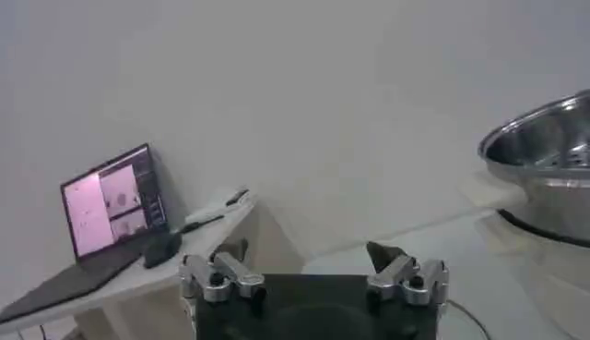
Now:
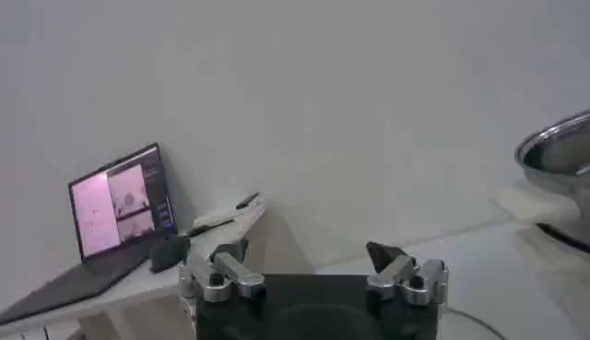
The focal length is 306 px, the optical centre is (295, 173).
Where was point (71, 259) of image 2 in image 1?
[66, 259]
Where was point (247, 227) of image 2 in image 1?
[236, 223]
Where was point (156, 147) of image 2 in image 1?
[146, 147]
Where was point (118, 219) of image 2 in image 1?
[111, 219]
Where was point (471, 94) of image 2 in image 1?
[447, 90]
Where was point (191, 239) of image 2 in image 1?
[182, 236]
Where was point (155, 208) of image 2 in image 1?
[147, 207]
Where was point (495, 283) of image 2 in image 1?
[469, 268]
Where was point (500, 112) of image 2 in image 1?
[474, 106]
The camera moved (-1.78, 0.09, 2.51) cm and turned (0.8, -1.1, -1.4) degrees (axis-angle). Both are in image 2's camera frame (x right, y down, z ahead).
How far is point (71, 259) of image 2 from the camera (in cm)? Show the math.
In image 1: (66, 259)
Lens distortion: small
Without the rotation = (66, 259) rotated by (-0.8, 1.1, 1.4) degrees = (72, 257)
Disparity in y = 257 - 259 = -2 px, too small to triangulate
Depth by eye ≈ 101.0 cm
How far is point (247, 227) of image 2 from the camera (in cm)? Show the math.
In image 1: (236, 223)
Lens distortion: small
Without the rotation = (236, 223) rotated by (-0.8, 1.1, 1.4) degrees = (241, 226)
Disparity in x = 241 - 247 = -6 px, too small to triangulate
Depth by eye ≈ 61.8 cm
